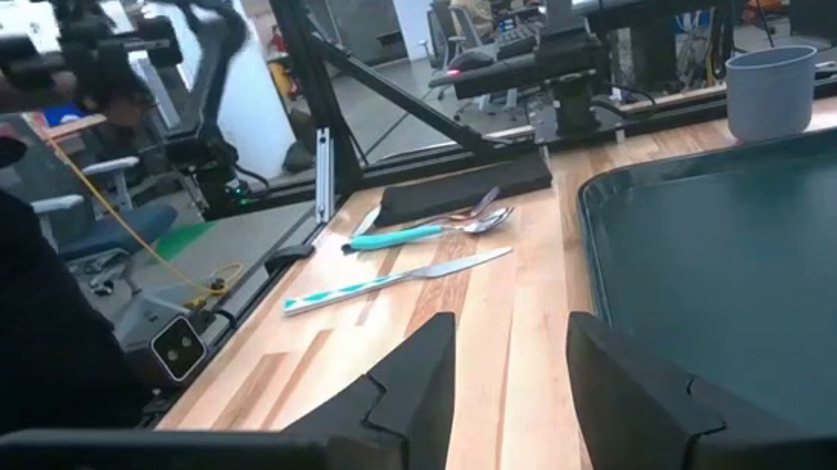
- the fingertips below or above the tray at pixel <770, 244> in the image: Below.
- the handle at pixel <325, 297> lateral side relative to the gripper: Left.
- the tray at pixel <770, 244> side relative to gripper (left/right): Right.
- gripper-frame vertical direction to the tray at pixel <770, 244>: Down.
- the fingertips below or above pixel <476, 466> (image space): Above.
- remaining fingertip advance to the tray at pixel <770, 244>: 26.7 centimeters.
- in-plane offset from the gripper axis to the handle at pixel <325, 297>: Left: 14.4 centimeters / down: 16.2 centimeters.
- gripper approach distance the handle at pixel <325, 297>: 33.8 centimeters.
